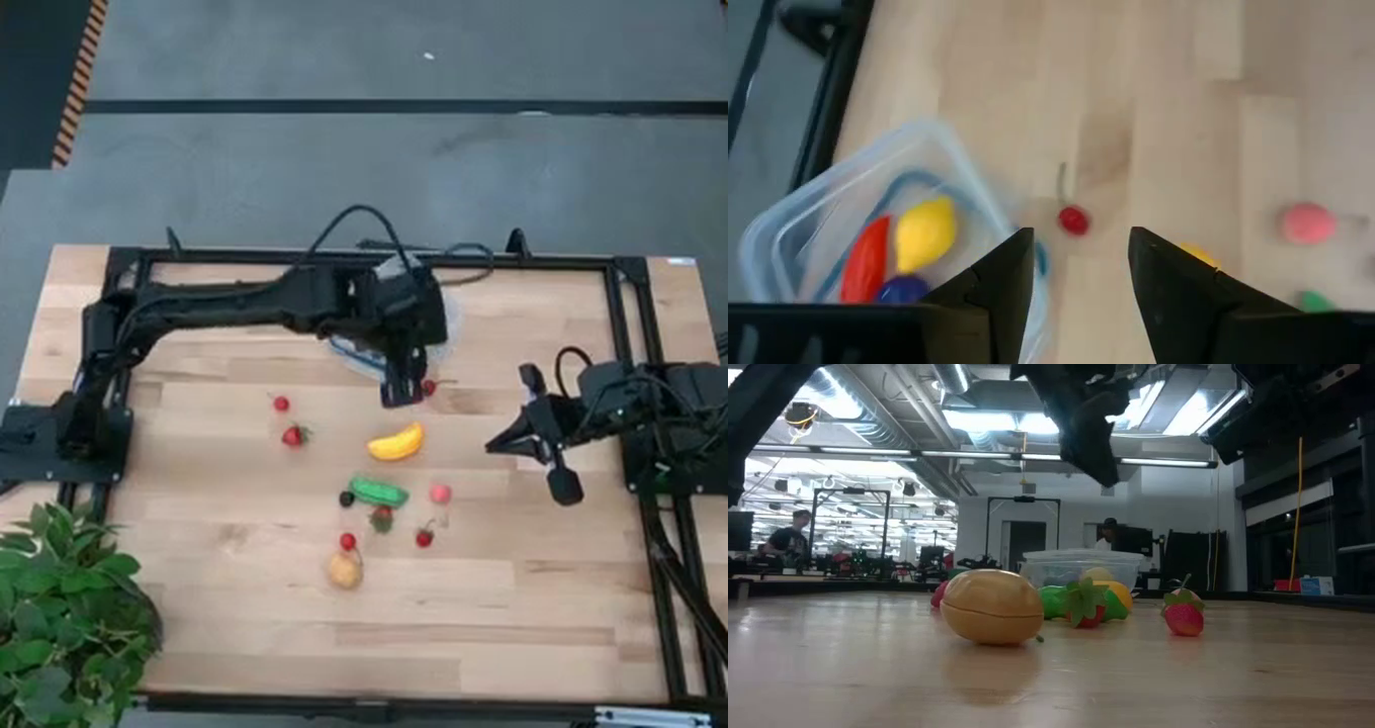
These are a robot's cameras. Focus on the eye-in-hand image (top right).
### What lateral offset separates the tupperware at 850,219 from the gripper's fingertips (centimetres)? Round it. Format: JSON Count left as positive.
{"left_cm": 19}

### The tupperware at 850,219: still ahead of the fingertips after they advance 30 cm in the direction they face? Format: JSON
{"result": false}

